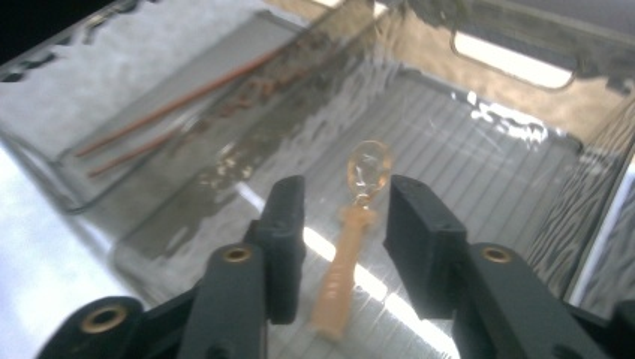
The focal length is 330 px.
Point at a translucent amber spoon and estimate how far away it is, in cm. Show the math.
Position in the image: (369, 160)
Opposite edges: (328, 338), (375, 141)
Apparent size = sqrt((375 - 328)^2 + (338 - 141)^2) = 203 px
Actual size ≈ 14.1 cm
Distance from the camera = focal length * actual size / apparent size = 330 * 14.1 / 203 = 22.9 cm
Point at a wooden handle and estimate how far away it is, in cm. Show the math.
Position in the image: (330, 317)
Opposite edges: (325, 334), (359, 207)
Apparent size = sqrt((359 - 325)^2 + (334 - 207)^2) = 131 px
Actual size ≈ 7.9 cm
Distance from the camera = focal length * actual size / apparent size = 330 * 7.9 / 131 = 19.9 cm
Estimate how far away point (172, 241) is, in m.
0.17
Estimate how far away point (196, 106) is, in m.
0.29
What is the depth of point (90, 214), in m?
0.16
